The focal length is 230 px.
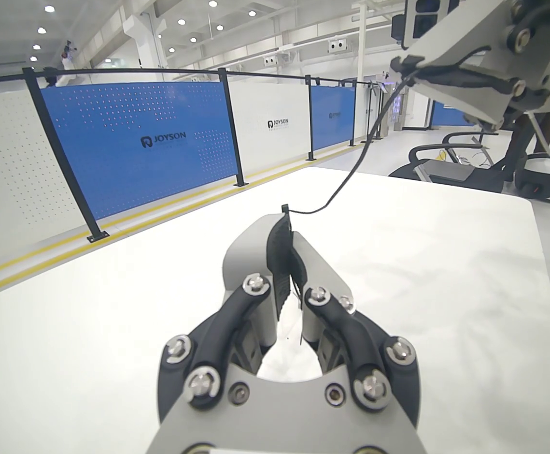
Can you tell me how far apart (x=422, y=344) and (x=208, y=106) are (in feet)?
7.924

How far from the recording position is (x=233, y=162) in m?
2.516

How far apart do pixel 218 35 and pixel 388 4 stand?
14.123ft

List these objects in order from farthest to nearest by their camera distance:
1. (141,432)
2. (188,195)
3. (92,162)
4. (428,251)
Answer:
1. (188,195)
2. (92,162)
3. (428,251)
4. (141,432)

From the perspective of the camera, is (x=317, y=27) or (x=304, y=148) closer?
(x=304, y=148)

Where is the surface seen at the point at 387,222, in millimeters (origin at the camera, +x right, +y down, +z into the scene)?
(207, -9, 413)

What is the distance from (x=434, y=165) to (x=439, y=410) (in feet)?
3.718

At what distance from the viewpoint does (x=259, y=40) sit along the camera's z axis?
6296 millimetres

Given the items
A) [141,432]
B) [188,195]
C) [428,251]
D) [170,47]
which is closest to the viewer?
[141,432]

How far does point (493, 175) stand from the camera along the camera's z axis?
37.91 inches

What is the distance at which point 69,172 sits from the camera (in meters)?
1.472

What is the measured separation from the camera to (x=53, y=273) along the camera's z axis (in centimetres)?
36.4

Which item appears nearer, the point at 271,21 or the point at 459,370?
the point at 459,370

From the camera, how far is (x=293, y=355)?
0.674ft

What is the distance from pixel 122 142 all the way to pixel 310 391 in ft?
6.949

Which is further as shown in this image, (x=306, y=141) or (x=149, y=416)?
(x=306, y=141)

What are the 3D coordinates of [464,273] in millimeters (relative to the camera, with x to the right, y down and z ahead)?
(241, 60, 273)

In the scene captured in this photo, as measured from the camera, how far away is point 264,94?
8.316 ft

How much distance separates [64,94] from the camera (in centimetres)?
140.3

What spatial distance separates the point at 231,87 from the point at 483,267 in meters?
2.529

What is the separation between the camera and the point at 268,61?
6347 millimetres

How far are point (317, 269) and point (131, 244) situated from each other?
429 mm

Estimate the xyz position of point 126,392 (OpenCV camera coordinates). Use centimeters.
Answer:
(-12.7, 14.1, 18.9)
